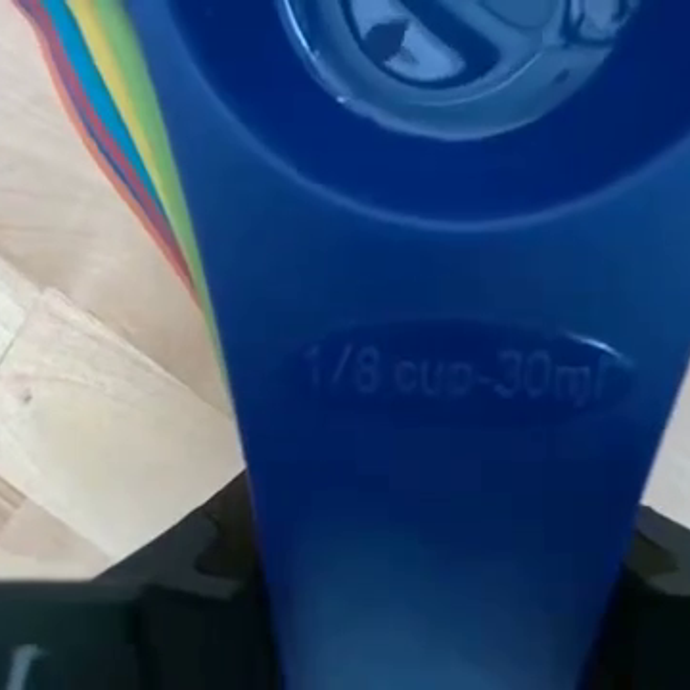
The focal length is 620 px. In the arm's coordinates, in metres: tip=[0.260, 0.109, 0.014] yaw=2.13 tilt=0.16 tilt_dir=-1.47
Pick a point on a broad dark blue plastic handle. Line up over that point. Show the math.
Broad dark blue plastic handle: at (462, 286)
Going straight down, the gripper lands at: (390, 454)
Error right in the picture ≈ 0.008 m
Error up in the picture ≈ 0.039 m
Picture right, in the arm's axes = (cos(yaw), sin(yaw)) = (cos(2.13), sin(2.13)) = (-0.531, 0.848)
Picture up, in the arm's axes = (-sin(yaw), cos(yaw)) = (-0.848, -0.531)
Move = error right × picture right + error up × picture up = 0.008 × (-0.531, 0.848) + 0.039 × (-0.848, -0.531) = (-0.037, -0.014) m
New position = tip + move = (0.260, 0.109) + (-0.037, -0.014) = (0.223, 0.095) m
Distance to move = √((-0.037)² + (-0.014)²) = 0.040 m
Lined up before the move (within 0.02 m)? 0.040 ≥ 0.02, so no
